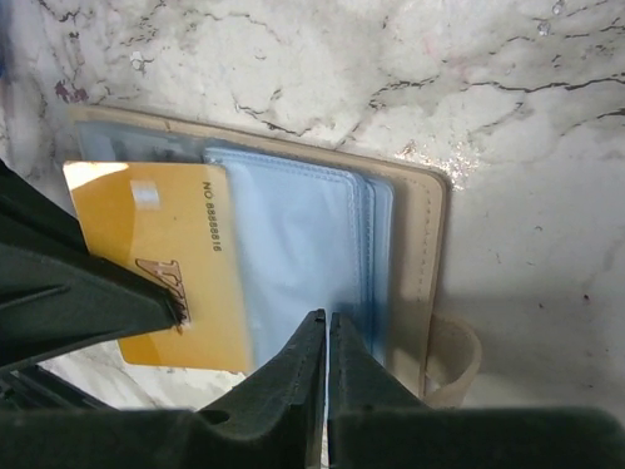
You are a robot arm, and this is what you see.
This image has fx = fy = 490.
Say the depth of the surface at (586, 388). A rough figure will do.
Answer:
12 centimetres.
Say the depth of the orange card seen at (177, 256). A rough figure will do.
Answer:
17 centimetres.
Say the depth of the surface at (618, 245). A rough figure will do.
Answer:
10 centimetres.
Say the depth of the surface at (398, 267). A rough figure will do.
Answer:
14 centimetres.
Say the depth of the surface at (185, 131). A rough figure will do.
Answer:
18 centimetres.
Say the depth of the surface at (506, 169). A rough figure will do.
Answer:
11 centimetres.
